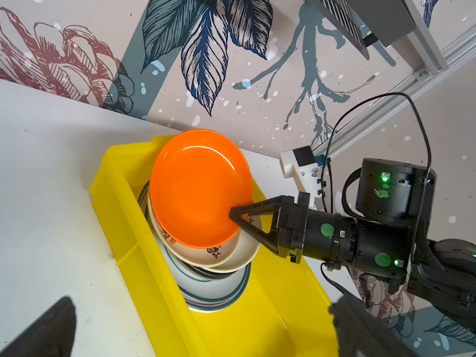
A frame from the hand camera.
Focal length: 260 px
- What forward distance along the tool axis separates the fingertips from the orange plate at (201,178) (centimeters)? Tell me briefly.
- The orange plate: 27.9 centimetres.
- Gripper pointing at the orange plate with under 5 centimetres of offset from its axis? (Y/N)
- N
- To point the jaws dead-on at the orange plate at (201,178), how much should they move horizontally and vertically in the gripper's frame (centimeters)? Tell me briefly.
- Move the gripper 0.1 centimetres right and 11.6 centimetres down.
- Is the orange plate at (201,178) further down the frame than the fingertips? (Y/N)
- N.
